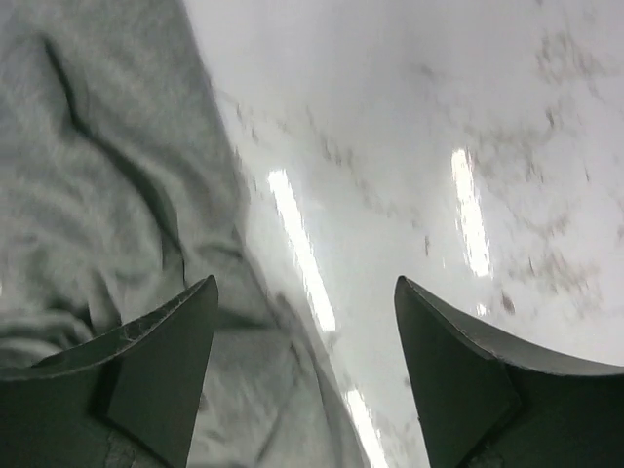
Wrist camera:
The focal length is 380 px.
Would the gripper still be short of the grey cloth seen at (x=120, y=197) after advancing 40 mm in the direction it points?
yep
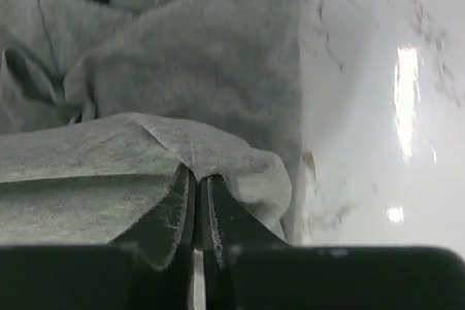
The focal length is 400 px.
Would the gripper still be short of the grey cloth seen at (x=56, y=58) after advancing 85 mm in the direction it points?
yep
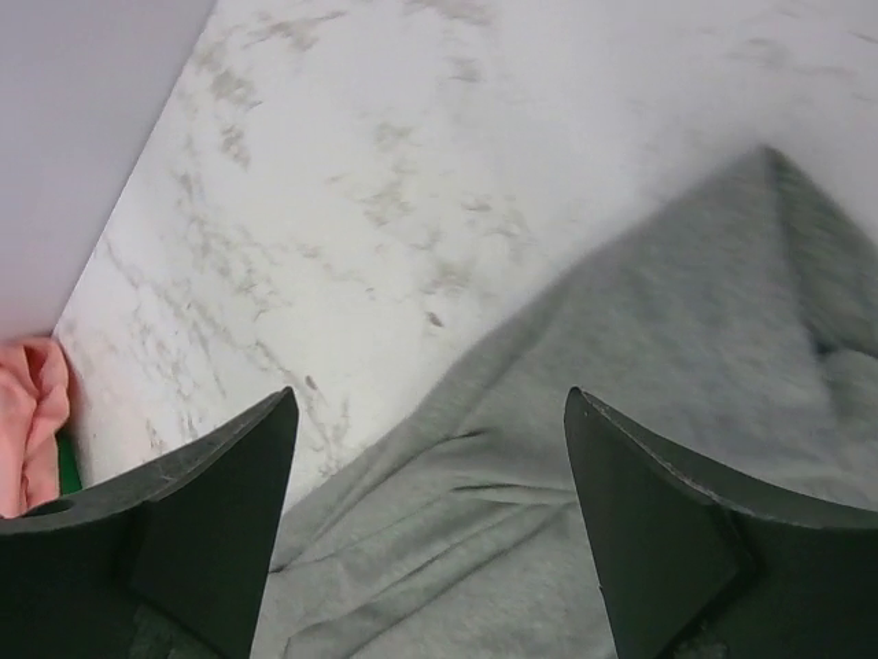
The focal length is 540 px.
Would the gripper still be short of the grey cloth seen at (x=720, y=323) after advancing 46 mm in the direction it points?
yep
